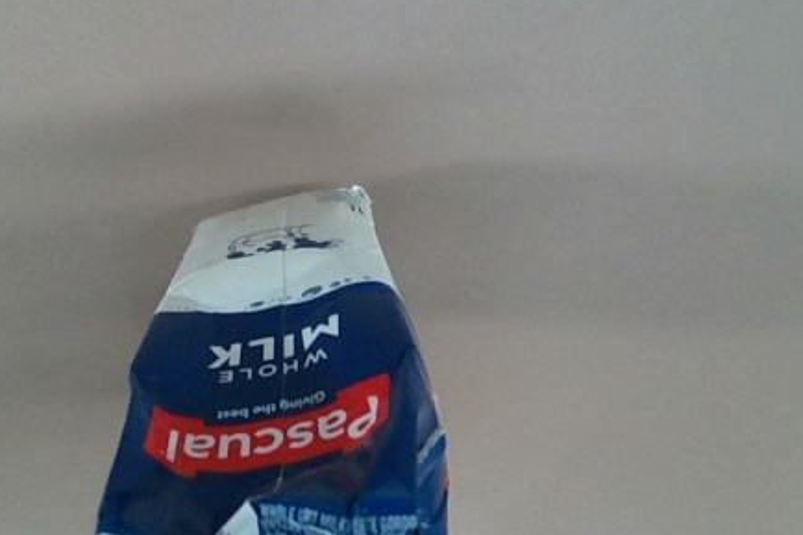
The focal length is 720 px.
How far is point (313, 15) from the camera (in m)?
0.342
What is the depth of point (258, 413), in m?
0.136
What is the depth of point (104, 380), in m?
0.436
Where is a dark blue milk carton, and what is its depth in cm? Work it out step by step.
Position in the image: (276, 474)
Edge pixels: (103, 501), (435, 411)
Size in pixels = √((435 − 103)² + (501 − 411)²) = 344 px
Actual size ≈ 6.4 cm
Depth = focal length × actual size ÷ size in pixels = 720 × 6.4 ÷ 344 = 13.4 cm
